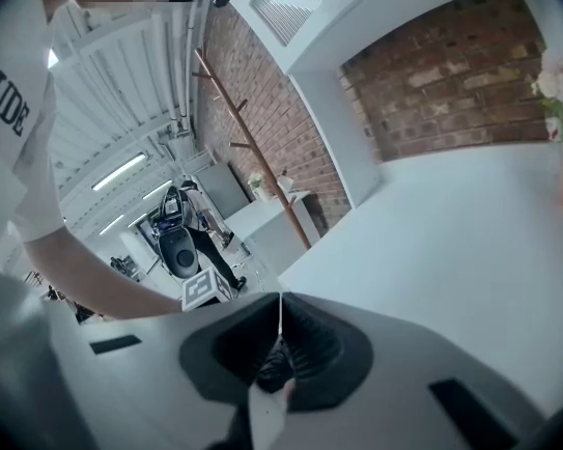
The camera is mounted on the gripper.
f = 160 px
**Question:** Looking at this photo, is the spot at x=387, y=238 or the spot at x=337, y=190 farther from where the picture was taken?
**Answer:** the spot at x=337, y=190

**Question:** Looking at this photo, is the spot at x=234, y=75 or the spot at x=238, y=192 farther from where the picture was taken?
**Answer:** the spot at x=238, y=192

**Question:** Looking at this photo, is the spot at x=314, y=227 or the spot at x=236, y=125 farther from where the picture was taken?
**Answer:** the spot at x=236, y=125

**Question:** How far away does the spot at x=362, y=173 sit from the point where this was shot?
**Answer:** 54.1 centimetres

